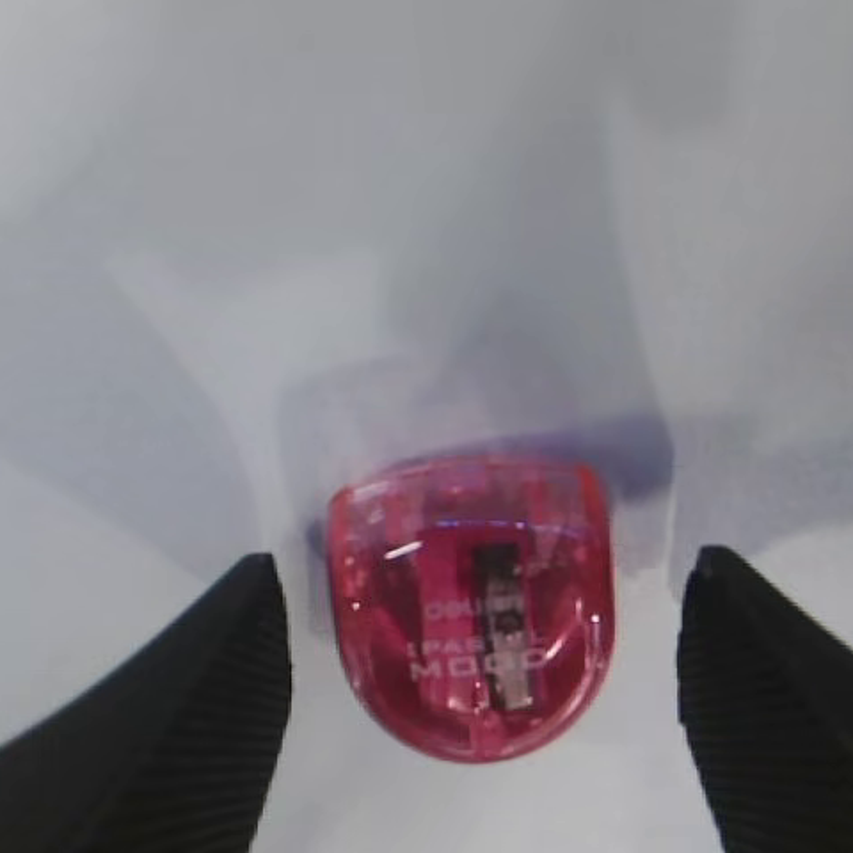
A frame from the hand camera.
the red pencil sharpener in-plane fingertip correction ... Left: 1 mm; up: 7 mm.
